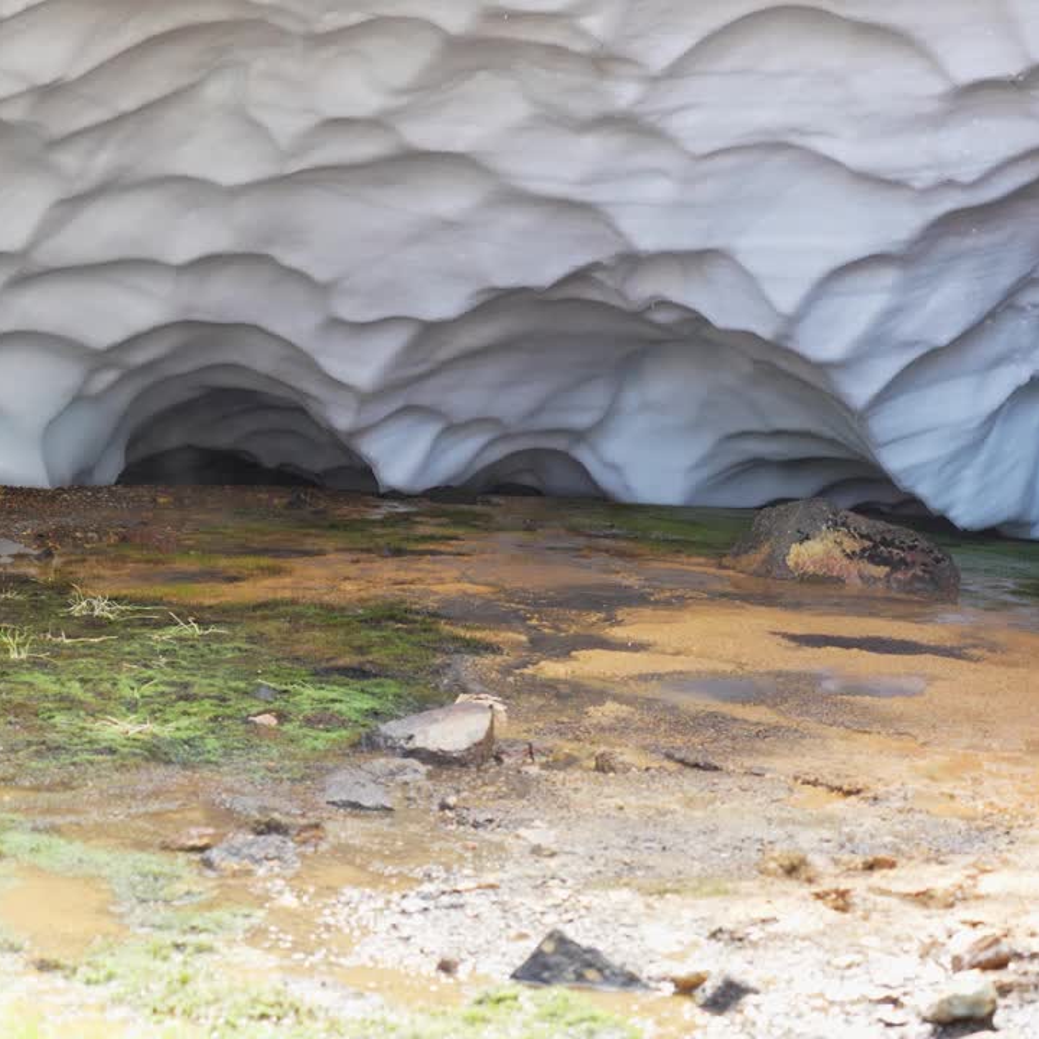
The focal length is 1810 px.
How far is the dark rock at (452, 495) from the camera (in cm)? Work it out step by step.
Edges: (421, 493), (482, 497)
Real size ≈ 27.3 cm
Size in the image = sqrt((482 - 421)^2 + (497 - 493)^2) = 61 px
Distance = focal length * real size / size in the image = 1810 * 27.3 / 61 = 810.0 cm
